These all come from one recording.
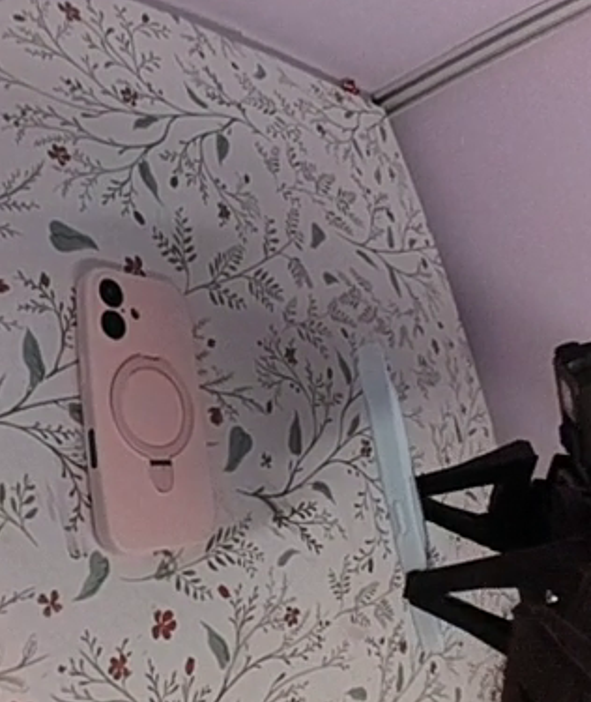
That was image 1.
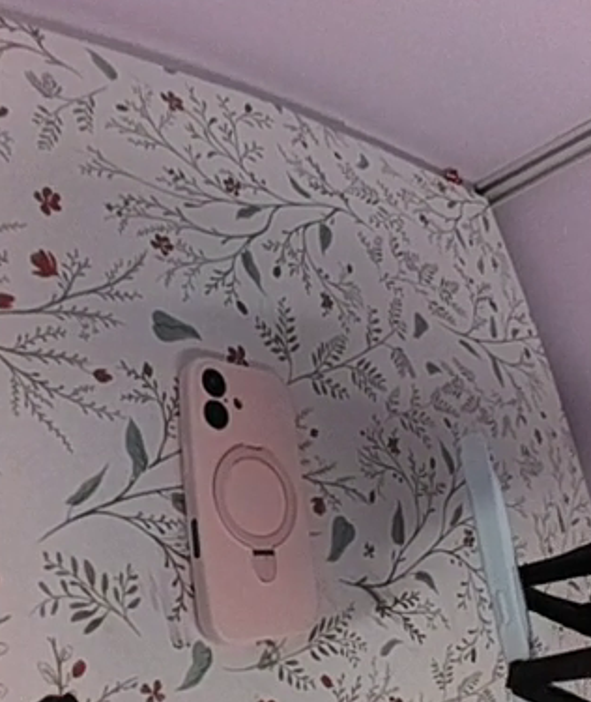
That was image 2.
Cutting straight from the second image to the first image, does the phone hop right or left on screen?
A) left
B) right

A

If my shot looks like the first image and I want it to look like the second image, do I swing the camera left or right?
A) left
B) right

A

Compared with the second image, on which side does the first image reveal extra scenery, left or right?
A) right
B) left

A

